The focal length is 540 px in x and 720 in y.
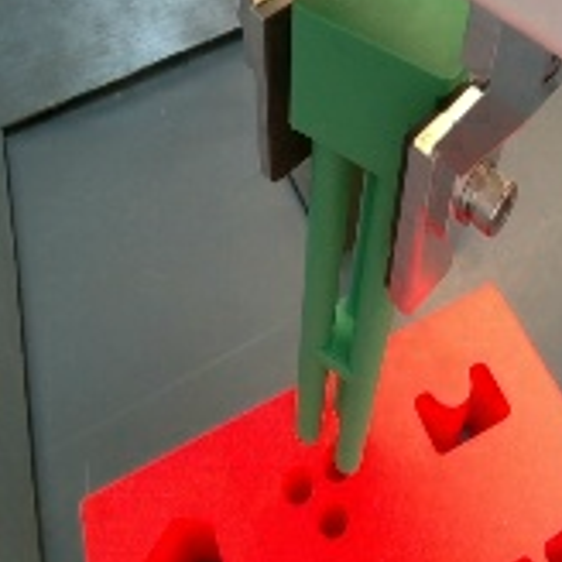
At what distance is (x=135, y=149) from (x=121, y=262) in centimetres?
9.4

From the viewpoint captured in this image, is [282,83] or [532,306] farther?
[532,306]

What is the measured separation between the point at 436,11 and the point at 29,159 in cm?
41.8

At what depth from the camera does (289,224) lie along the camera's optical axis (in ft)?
1.306

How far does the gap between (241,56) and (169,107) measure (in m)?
0.079

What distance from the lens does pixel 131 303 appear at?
37.8cm

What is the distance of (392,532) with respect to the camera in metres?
0.231

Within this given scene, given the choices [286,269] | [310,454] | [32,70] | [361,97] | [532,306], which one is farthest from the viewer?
[32,70]

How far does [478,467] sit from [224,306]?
189mm

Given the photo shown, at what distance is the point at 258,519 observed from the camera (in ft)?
0.793

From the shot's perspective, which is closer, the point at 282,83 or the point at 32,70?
the point at 282,83

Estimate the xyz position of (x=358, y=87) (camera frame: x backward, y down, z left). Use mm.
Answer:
(-133, -36, -19)

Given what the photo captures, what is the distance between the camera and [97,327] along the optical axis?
0.372 m

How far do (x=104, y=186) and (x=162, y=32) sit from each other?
0.130 m

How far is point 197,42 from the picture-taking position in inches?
19.83

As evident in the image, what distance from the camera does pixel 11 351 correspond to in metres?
0.353

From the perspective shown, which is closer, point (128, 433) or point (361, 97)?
point (361, 97)

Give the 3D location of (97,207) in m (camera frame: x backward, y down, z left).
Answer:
(-0.430, -0.043, 0.142)

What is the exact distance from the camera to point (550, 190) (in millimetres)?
387

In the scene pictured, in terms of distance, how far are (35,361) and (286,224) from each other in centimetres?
18.4

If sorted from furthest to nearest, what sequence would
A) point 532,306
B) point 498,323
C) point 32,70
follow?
1. point 32,70
2. point 532,306
3. point 498,323

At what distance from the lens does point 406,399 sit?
0.859 feet

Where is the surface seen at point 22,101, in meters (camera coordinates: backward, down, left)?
(-0.481, -0.116, 0.222)
